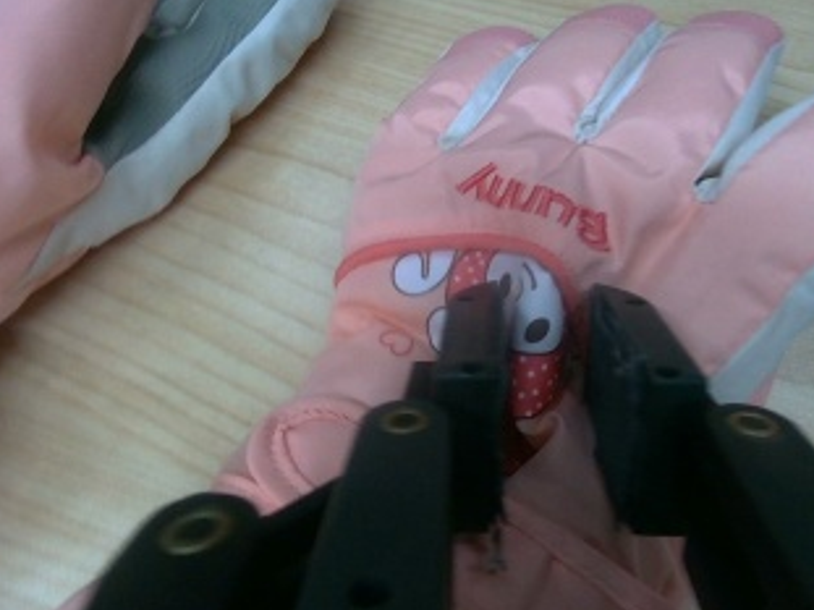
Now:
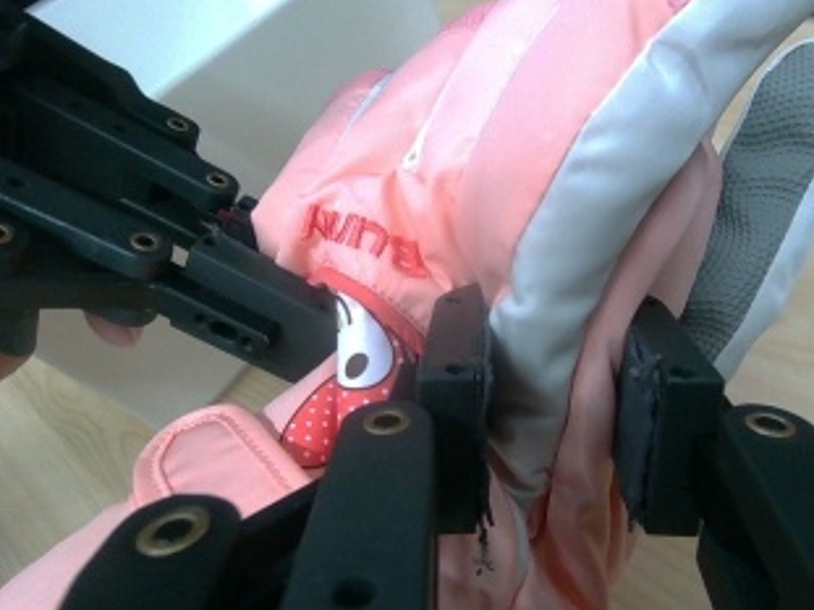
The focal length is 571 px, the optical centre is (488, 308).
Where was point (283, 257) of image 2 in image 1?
moved
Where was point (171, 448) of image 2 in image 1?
moved
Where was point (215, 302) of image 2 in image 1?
moved
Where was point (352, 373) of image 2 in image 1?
moved
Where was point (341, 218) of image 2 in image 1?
moved
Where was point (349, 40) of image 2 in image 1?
out of view
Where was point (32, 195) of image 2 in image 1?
moved
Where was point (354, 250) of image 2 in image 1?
moved
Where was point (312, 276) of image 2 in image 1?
moved
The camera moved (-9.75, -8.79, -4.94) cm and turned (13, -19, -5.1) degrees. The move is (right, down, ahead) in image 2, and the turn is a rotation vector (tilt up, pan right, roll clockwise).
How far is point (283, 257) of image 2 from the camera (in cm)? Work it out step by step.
Same point in image 1: it moved, so can't triangulate
Depth ≈ 11.3 cm
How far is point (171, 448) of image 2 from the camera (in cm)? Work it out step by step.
Same point in image 1: it moved, so can't triangulate
Depth ≈ 9.2 cm
